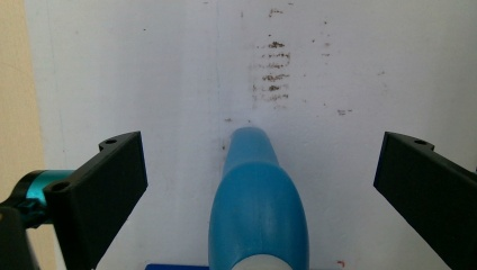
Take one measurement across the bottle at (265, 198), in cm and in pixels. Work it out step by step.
Physical span ≈ 4.4 cm
Opposite edges: (214, 198), (299, 198)
Apparent span = 299 - 214 = 85 px
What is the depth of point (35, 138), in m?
0.28
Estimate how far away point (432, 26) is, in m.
0.25
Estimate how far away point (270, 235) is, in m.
0.11
